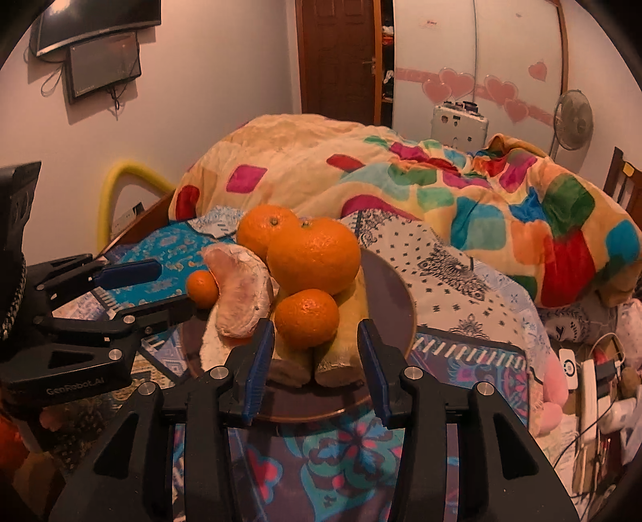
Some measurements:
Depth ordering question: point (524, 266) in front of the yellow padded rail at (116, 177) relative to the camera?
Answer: yes
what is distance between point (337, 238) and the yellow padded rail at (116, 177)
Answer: 1.276 metres
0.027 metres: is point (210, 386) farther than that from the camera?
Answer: yes
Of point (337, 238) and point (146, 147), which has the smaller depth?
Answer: point (337, 238)
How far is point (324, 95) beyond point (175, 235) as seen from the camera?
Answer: 1.823 metres
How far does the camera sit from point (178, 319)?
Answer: 0.139 metres
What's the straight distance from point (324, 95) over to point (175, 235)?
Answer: 2.535 metres
